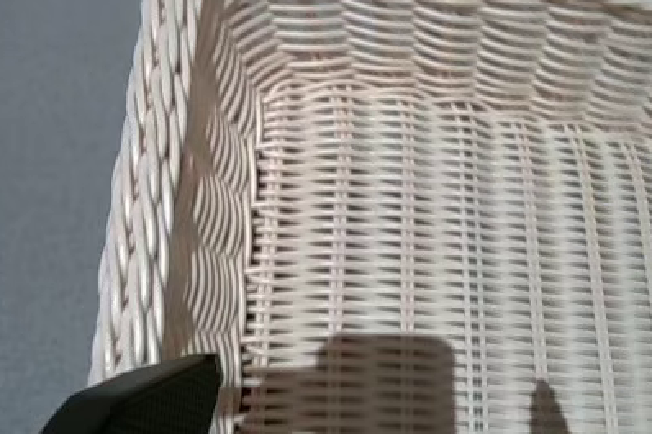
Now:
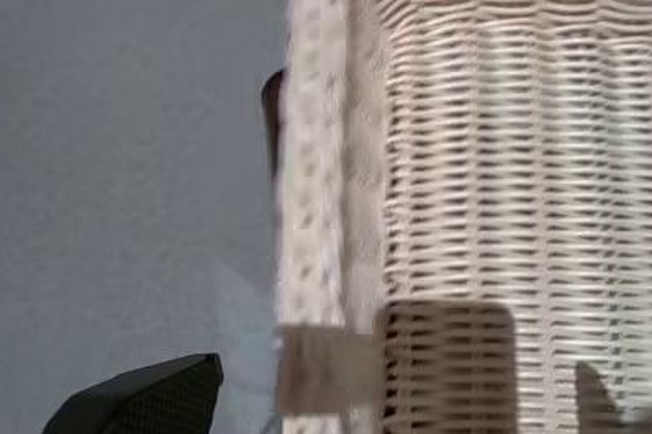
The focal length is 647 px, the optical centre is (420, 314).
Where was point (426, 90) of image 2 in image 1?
[297, 156]
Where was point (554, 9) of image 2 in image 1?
[429, 80]
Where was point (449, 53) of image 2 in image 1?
[323, 119]
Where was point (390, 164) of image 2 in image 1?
[257, 229]
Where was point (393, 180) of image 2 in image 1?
[261, 246]
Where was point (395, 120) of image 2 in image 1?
[262, 185]
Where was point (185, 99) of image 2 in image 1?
[95, 128]
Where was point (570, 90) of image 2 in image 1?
[445, 161]
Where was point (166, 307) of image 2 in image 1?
[63, 343]
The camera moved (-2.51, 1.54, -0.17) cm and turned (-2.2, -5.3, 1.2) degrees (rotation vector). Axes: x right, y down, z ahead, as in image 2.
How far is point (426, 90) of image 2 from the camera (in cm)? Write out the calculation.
Match in image 1: (297, 156)
Lens distortion: small
Without the rotation = (297, 156) rotated by (2.2, 5.3, -1.2) degrees = (354, 134)
Shift in x = 354 − 426 = -72 px
Pixels from centre = 354 − 420 = -66 px
Depth = (focal length × move right − pixels from centre × move ahead) ÷ shift = (647 × (-2.51) − (-66) × (-0.17)) ÷ (-72) = (-1623.97 − 11.22) ÷ (-72) = -1635.19 ÷ (-72) = 22.7 cm
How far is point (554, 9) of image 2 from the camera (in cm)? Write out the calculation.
Match in image 1: (429, 80)
Lens distortion: small
Without the rotation = (429, 80) rotated by (2.2, 5.3, -1.2) degrees = (484, 49)
Shift in x = 484 − 554 = -70 px
Pixels from centre = 484 − 420 = 64 px
Depth = (focal length × move right − pixels from centre × move ahead) ÷ shift = (647 × (-2.51) − 64 × (-0.17)) ÷ (-70) = (-1623.97 − (-10.88)) ÷ (-70) = -1613.09 ÷ (-70) = 23.0 cm
